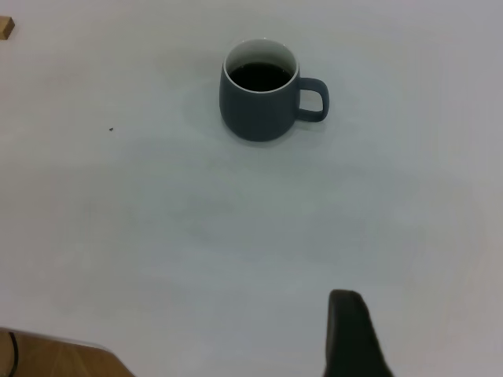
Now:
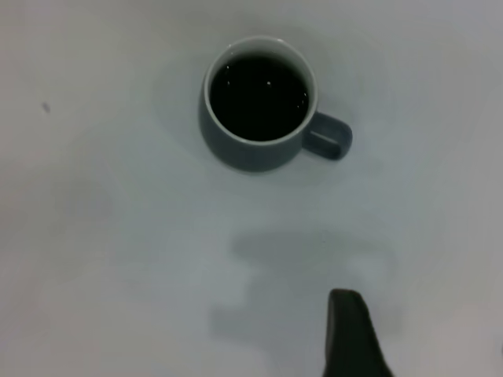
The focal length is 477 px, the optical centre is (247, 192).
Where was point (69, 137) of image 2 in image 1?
[126, 144]
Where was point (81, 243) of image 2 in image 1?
[145, 209]
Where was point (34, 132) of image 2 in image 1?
[100, 144]
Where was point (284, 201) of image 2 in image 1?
[291, 160]
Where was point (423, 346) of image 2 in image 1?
[425, 241]
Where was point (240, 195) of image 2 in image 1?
[257, 161]
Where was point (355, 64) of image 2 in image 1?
[318, 73]
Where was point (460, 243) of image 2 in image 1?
[429, 167]
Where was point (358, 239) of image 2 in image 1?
[353, 176]
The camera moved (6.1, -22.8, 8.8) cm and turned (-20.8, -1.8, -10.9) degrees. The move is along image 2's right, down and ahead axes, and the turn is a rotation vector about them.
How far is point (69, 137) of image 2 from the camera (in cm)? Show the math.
Same point in image 1: (126, 144)
Lens distortion: small
Without the rotation = (126, 144) rotated by (20.8, 1.8, 10.9) degrees = (159, -69)
Parallax in y = -69 − 137 = -206 px
Pixels from centre = -69 − 192 = -261 px
Depth = (focal length × move down − pixels from centre × move ahead) ÷ parallax = (477 × (-22.8) − (-261) × 8.8) ÷ (-206) = (-10875.6 − (-2296.8)) ÷ (-206) = -8578.8 ÷ (-206) = 41.6 cm
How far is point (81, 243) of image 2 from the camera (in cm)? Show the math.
Same point in image 1: (145, 209)
Lens distortion: small
Without the rotation = (145, 209) rotated by (20.8, 1.8, 10.9) degrees = (171, 12)
Parallax in y = 12 − 243 = -231 px
Pixels from centre = 12 − 192 = -180 px
Depth = (focal length × move down − pixels from centre × move ahead) ÷ parallax = (477 × (-22.8) − (-180) × 8.8) ÷ (-231) = (-10875.6 − (-1584)) ÷ (-231) = -9291.6 ÷ (-231) = 40.2 cm
